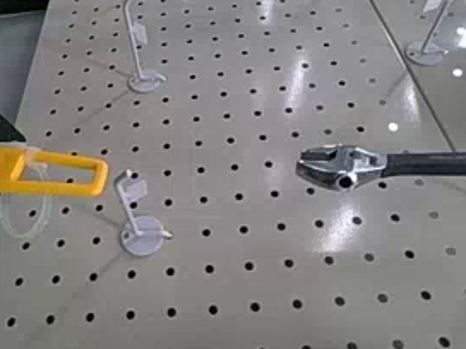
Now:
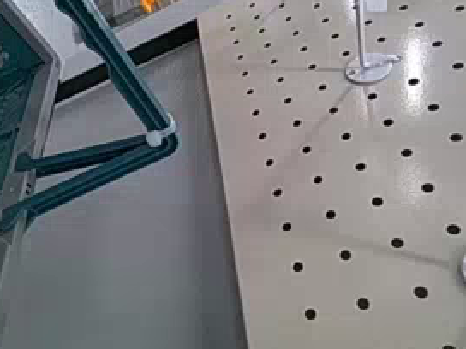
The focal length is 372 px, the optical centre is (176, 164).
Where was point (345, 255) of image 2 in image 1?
[66, 210]
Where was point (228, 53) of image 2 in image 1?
[61, 34]
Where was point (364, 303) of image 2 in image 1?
[62, 243]
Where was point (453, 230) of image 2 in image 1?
[134, 205]
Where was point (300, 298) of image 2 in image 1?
[25, 234]
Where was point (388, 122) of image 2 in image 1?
[136, 124]
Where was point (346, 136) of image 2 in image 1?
[107, 127]
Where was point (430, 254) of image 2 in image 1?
[113, 218]
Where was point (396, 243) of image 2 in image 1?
[100, 208]
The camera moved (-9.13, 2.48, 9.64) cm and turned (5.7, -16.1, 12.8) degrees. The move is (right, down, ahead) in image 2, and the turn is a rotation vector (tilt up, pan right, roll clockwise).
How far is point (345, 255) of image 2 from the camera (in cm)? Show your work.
Same point in image 1: (66, 210)
Lens distortion: small
Without the rotation = (66, 210) rotated by (-5.7, 16.1, -12.8) degrees = (188, 257)
Disparity in x = 188 - 345 = -157 px
Pixels from centre = 188 - 176 = 12 px
Depth = (focal length * move right - pixels from centre * move ahead) / disparity = (372 * (-9.13) - 12 * 9.64) / (-157) = (-3396.36 - 115.68) / (-157) = -3512.04 / (-157) = 22.4 cm
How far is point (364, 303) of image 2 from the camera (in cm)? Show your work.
Same point in image 1: (62, 243)
Lens distortion: small
Without the rotation = (62, 243) rotated by (-5.7, 16.1, -12.8) degrees = (191, 291)
Disparity in x = 191 - 364 = -173 px
Pixels from centre = 191 - 176 = 15 px
Depth = (focal length * move right - pixels from centre * move ahead) / disparity = (372 * (-9.13) - 15 * 9.64) / (-173) = (-3396.36 - 144.6) / (-173) = -3540.96 / (-173) = 20.5 cm
